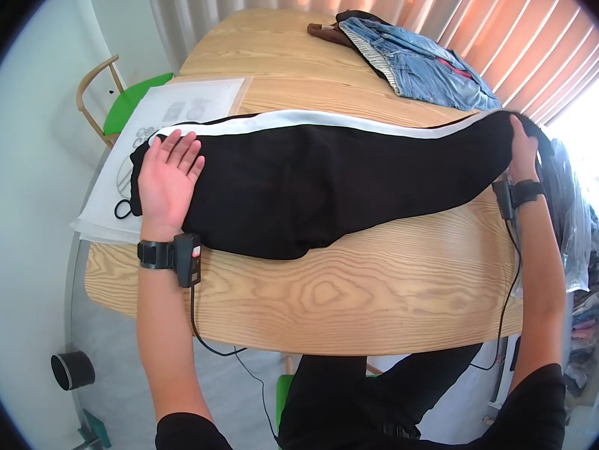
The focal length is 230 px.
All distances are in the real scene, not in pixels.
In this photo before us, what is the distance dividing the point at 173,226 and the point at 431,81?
2.602ft

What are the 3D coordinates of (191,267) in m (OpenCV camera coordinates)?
(-0.138, 0.052, 0.265)

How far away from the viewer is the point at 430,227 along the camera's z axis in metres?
0.379

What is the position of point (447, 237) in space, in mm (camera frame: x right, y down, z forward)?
(284, 21, 376)

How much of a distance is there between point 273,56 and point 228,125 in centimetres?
32.8

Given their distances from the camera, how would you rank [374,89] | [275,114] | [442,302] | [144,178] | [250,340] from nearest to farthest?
1. [144,178]
2. [250,340]
3. [442,302]
4. [275,114]
5. [374,89]

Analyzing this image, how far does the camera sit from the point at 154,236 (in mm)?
253

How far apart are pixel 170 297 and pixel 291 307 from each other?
174mm

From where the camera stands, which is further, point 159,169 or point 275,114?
point 275,114

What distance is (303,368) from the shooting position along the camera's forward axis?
1.592ft

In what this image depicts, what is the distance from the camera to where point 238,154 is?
35.9 centimetres

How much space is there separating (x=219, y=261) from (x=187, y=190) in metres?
0.117

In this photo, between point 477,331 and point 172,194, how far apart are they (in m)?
0.595

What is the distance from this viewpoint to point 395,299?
337 mm

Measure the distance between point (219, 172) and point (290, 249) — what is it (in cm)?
16.1

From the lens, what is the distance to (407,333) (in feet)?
1.055

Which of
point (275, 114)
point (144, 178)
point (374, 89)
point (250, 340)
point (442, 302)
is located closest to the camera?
point (144, 178)

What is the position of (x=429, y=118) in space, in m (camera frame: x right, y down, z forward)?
(0.332, -0.281, 0.483)

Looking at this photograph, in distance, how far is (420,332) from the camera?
1.055 ft

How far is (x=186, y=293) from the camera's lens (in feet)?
0.982

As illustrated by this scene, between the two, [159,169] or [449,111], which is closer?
[159,169]

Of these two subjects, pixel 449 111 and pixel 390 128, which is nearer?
pixel 390 128

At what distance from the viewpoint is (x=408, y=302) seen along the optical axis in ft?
1.104
